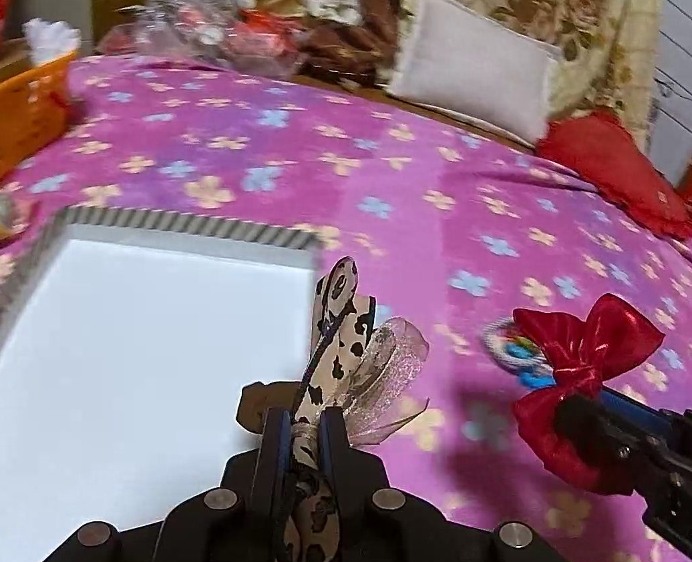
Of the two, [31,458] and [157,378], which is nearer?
[31,458]

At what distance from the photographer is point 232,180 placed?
1.294ft

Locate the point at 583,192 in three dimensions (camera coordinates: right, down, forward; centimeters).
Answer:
(45.2, -17.4, 67.6)

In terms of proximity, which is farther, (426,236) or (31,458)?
(426,236)

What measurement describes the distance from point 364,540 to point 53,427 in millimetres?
220

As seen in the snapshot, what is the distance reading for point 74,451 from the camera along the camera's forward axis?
0.185 meters

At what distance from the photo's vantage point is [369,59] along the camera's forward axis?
835mm

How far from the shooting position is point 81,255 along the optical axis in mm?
292

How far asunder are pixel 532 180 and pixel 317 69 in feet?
1.809

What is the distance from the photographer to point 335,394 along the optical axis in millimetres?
135

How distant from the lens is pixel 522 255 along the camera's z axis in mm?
444

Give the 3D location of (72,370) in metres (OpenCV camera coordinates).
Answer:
(-0.178, 0.056, 0.221)

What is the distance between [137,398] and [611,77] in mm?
1232

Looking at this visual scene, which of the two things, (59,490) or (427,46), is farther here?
(427,46)

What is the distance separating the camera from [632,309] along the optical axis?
0.182m

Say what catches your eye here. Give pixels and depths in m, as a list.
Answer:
- purple flowered bedspread (306, 153): 0.495 m
- red satin bow (584, 360): 0.175 m
- white pillow (473, 60): 0.857 m
- black-and-cream animal-print bow (340, 327): 0.142 m

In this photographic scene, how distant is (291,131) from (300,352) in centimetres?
36.7

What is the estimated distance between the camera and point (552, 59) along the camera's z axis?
918 mm
